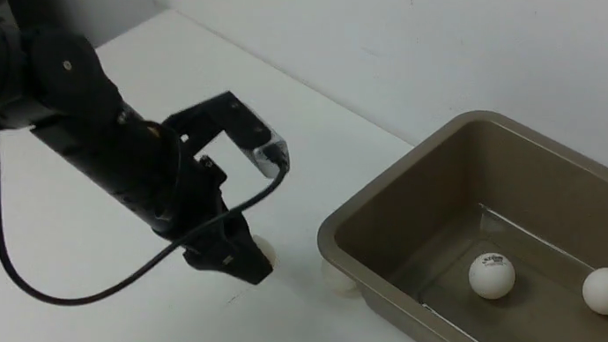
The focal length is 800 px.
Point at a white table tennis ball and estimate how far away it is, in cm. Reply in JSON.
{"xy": [492, 275], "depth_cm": 69.5}
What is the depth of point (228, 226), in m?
0.613
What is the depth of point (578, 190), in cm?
69.8
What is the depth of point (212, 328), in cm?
69.9
